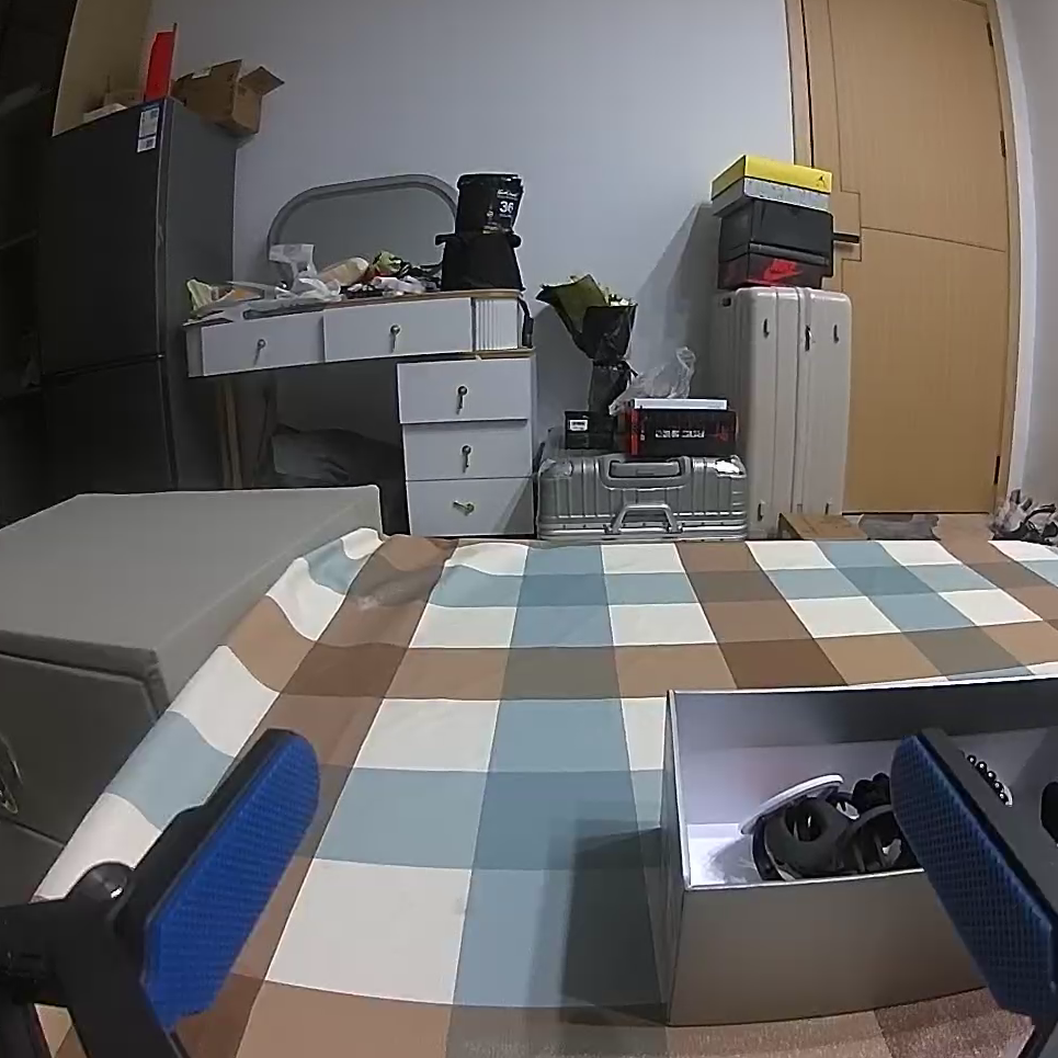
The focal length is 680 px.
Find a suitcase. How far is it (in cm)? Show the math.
Position in the image: (587, 497)
Endpoints: (536, 497), (746, 501)
Size in the image = √((746 - 536)² + (501 - 497)²) = 210 px
Physical size ≈ 46.9 cm
Distance = focal length · physical size / size in the image = 680 · 46.9 / 210 = 151.9 cm
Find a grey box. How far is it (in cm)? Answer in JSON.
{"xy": [744, 947], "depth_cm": 14.8}
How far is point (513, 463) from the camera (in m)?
1.70
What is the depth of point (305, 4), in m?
1.60
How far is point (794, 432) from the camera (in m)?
1.66
